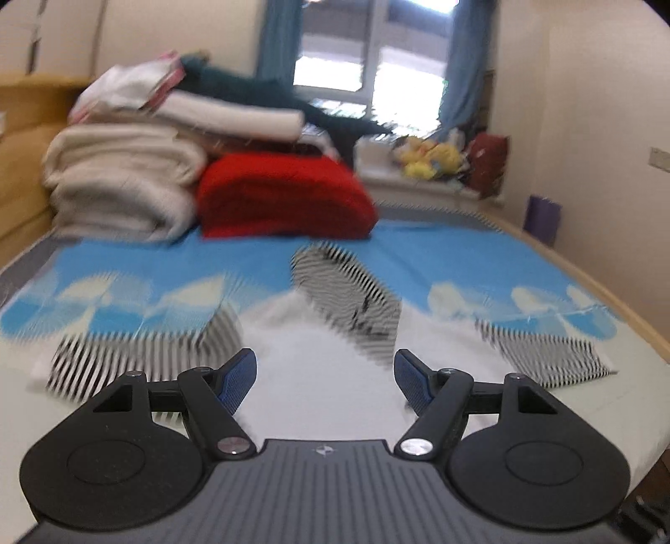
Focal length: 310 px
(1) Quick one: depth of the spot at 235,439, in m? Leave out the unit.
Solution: 0.062
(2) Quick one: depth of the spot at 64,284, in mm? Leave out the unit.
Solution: 642
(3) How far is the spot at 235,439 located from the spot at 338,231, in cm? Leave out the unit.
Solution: 97.5
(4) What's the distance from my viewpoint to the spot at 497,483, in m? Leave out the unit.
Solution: 0.044
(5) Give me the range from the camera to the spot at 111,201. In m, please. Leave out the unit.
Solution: 0.787
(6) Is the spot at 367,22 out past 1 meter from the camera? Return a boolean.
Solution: True
